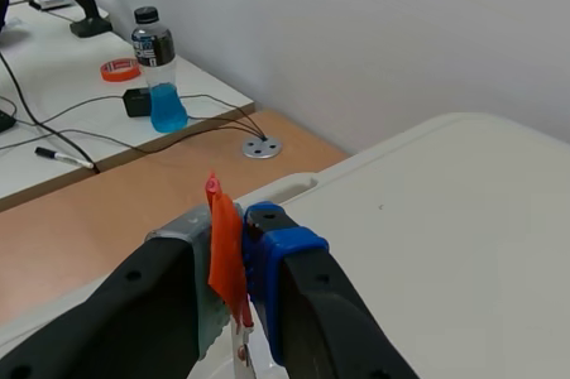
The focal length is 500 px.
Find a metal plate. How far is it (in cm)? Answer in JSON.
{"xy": [255, 149], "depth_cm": 88.9}
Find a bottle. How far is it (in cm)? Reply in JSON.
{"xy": [152, 39], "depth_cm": 82.2}
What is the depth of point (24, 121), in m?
0.984
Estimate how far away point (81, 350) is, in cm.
7.0
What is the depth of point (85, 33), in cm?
134.2
